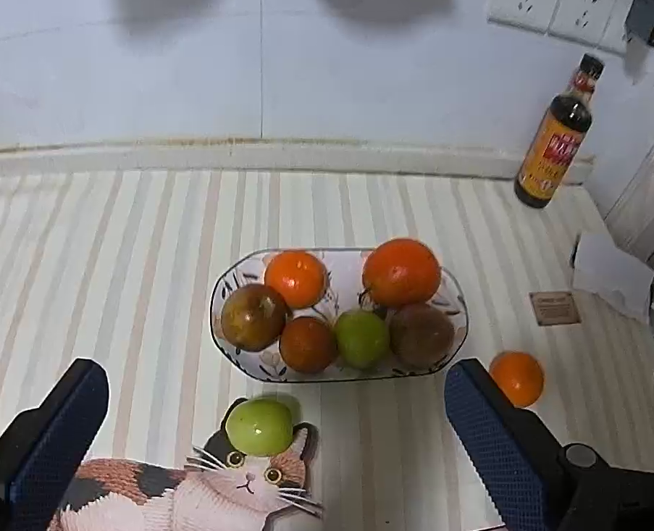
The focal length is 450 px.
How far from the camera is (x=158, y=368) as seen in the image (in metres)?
0.430

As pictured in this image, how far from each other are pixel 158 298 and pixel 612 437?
56.9 cm

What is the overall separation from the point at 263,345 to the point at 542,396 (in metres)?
0.320

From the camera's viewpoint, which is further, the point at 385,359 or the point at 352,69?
the point at 352,69

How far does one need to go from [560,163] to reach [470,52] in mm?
201

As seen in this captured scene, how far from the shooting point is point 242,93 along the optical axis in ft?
1.689

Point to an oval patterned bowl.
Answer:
(455,316)

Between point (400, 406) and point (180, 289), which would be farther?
point (180, 289)

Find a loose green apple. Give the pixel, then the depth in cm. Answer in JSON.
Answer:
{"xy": [261, 426], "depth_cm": 36.2}

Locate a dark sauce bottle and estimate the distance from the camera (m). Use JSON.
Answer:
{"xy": [557, 149], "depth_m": 0.534}

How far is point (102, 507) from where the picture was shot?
337mm

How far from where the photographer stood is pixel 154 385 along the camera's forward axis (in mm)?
418

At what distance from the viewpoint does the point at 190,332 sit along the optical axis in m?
0.458

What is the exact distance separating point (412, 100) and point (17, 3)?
512 mm

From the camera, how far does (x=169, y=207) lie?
1.813 ft

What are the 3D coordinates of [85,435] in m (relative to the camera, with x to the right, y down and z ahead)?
(-0.057, 0.042, 0.090)

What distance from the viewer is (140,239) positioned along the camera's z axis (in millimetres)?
519

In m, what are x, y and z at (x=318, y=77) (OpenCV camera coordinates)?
(-0.007, -0.227, 0.505)

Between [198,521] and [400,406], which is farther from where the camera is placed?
[400,406]

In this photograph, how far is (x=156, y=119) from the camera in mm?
532

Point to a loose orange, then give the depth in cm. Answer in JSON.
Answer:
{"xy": [518, 379], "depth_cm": 41.8}
